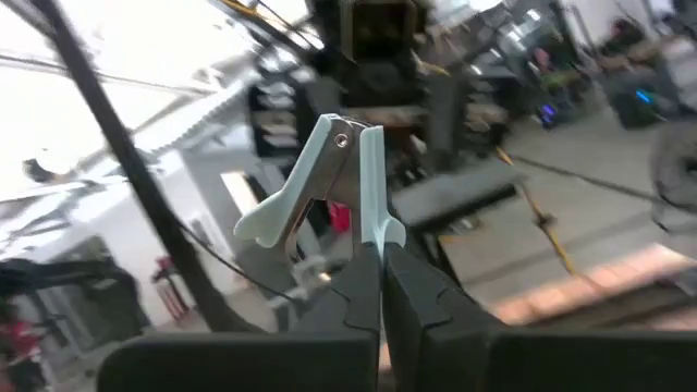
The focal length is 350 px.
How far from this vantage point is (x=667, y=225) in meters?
2.17

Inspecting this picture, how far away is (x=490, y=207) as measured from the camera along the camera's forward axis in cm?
104.0

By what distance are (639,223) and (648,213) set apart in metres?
0.13

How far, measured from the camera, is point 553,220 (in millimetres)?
1136

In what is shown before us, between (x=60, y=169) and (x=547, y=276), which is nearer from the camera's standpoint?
(x=547, y=276)

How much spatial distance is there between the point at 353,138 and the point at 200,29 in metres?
3.96

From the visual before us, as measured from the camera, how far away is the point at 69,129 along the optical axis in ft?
11.95

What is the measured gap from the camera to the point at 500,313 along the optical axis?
2.229 feet

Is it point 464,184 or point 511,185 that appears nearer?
point 511,185

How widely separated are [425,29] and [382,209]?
0.620ft

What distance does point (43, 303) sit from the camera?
11.591 feet

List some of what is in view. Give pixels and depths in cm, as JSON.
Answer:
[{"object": "light-blue stapler remover", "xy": [331, 179], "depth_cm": 12.4}]

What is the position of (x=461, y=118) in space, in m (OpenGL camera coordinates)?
(0.075, 0.052, -0.229)

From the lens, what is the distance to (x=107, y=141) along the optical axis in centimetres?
59.4

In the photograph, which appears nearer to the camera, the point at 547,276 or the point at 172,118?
the point at 547,276

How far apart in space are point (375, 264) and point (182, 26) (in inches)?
151.79

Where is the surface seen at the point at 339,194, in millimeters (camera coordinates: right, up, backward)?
(-2, 2, -126)

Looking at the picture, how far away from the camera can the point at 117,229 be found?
4474 mm
